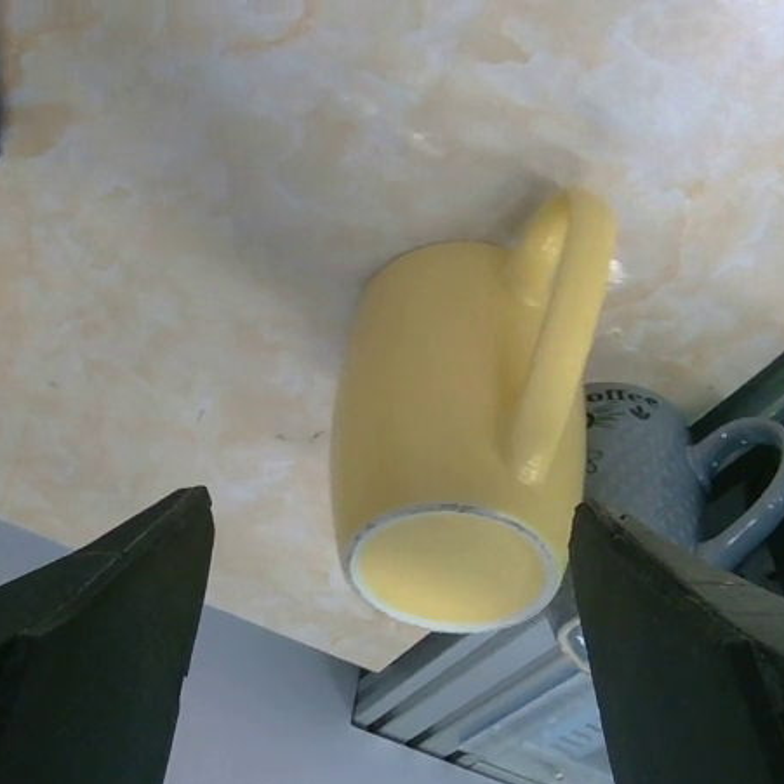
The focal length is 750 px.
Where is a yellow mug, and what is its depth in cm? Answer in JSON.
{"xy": [456, 426], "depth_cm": 18.7}
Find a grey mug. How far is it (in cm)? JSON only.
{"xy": [651, 473], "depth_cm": 24.9}
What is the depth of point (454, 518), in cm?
18.0
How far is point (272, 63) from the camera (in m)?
0.213
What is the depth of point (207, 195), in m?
0.243
